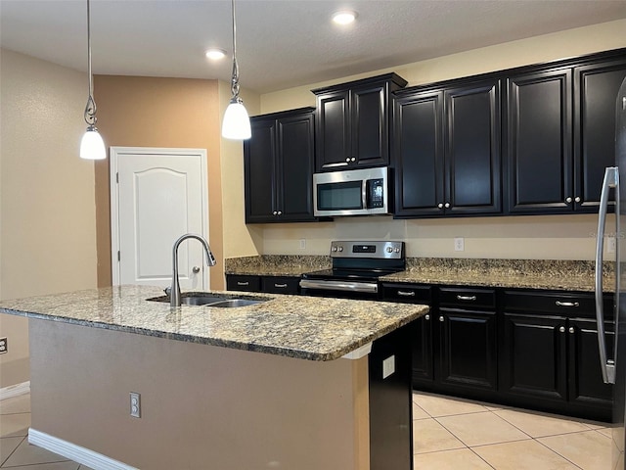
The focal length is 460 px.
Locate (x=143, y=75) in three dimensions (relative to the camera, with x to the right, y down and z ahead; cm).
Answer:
(-154, -144, 419)

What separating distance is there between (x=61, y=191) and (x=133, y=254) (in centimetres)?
80

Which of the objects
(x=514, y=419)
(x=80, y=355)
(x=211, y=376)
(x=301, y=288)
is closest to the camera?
(x=211, y=376)

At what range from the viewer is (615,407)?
1.81m

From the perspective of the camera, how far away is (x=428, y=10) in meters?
3.00

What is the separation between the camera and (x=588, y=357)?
285cm

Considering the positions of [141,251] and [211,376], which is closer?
[211,376]

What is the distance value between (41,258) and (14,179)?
65 centimetres

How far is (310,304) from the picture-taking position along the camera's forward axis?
230cm

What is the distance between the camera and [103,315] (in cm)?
211

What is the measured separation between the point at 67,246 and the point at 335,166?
7.85 feet

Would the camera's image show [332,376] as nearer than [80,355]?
Yes

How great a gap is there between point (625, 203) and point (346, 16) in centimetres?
213

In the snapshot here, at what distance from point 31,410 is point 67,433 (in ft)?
1.19

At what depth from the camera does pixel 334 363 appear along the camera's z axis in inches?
67.7

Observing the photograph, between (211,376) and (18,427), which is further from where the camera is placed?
(18,427)

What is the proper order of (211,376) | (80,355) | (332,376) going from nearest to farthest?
(332,376)
(211,376)
(80,355)

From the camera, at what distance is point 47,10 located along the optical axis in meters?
2.90

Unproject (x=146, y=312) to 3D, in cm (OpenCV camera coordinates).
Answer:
(-78, 37, 217)

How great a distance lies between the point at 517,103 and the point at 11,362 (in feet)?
13.9

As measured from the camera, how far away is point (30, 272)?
12.0 feet

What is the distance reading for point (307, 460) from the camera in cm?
179

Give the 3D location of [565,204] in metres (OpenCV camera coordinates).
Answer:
(1.70, -0.21, 3.11)
